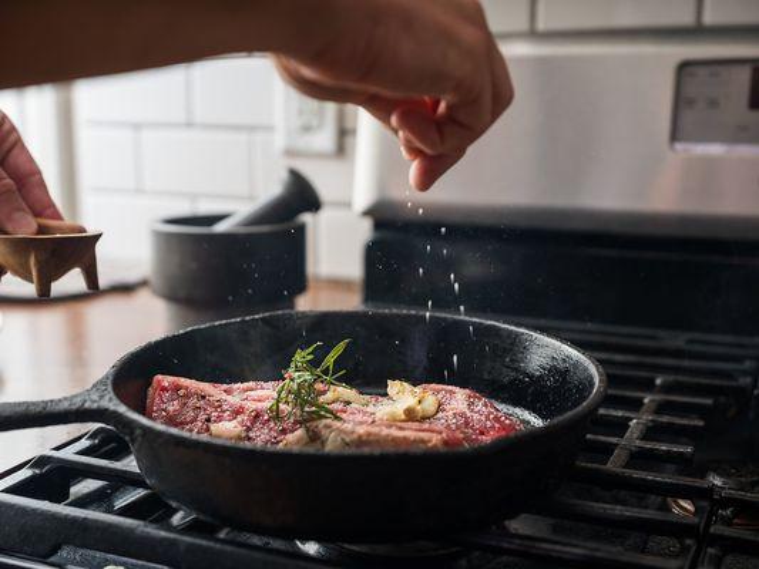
Let's figure out how wide the rosemary sprig is. (in cm) Leave out the unit.
4.0
How long is the raw steak please, in cm? Leave out the unit.
20.6
how long is the thing, the black mortar
(in cm) Leave out the unit.
12.1
How long do you think the skillet rim is, in cm? Leave out the unit.
23.8
